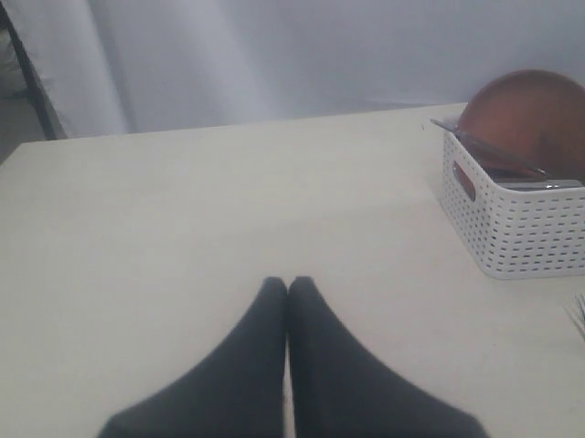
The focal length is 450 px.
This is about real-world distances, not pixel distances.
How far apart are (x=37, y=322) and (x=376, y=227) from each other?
324mm

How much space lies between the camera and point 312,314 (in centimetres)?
9.3

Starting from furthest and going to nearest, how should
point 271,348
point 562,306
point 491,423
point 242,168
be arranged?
point 242,168 > point 562,306 > point 491,423 > point 271,348

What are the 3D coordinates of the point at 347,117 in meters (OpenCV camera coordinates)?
(0.089, -0.128, 0.704)

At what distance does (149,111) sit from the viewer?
73.7 cm

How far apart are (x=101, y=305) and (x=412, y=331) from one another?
26.8 cm

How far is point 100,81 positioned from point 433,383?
639 mm

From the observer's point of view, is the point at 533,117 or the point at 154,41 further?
the point at 154,41

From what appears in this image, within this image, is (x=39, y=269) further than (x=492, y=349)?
Yes

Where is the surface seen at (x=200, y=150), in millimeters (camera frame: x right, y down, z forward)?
(-129, -70, 644)

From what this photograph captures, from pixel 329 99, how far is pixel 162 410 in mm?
735

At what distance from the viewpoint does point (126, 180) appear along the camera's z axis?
0.586 meters

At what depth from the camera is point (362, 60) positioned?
2.389 ft

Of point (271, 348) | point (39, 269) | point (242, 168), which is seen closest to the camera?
point (271, 348)

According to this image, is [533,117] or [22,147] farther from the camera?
[22,147]

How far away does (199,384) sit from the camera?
0.066m

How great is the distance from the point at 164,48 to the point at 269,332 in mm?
679

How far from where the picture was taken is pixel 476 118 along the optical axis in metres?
0.416

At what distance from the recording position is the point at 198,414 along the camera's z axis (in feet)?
0.183

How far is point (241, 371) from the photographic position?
0.070 meters

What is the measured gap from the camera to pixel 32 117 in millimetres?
915

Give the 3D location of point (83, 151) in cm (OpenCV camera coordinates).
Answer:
(-30.6, -7.1, 66.9)

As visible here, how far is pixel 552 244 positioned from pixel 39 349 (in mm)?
419
